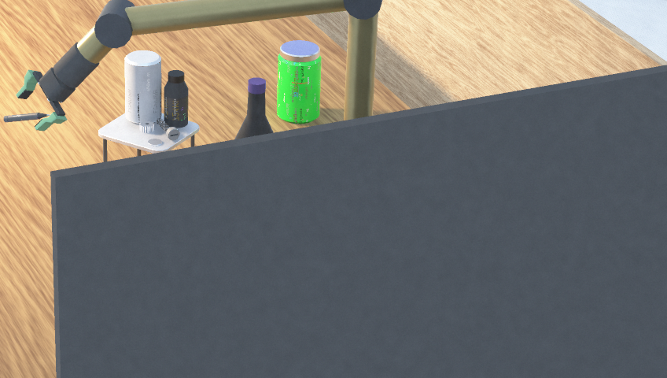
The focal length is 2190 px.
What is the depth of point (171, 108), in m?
3.968
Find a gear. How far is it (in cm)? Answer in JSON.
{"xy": [147, 127], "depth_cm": 396.0}
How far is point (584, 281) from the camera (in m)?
3.359
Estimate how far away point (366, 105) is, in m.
3.368
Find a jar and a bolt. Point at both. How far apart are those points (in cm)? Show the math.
Jar: at (299, 82), depth ~ 420.5 cm
Bolt: at (169, 130), depth ~ 393.0 cm
Difference across the image ~ 24.9 cm
Depth difference = 420.5 - 393.0 = 27.5 cm
Distance = sqrt(difference across the image**2 + depth difference**2) = sqrt(24.9**2 + 27.5**2) = 37.1 cm
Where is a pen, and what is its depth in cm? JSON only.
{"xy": [24, 116], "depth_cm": 345.9}
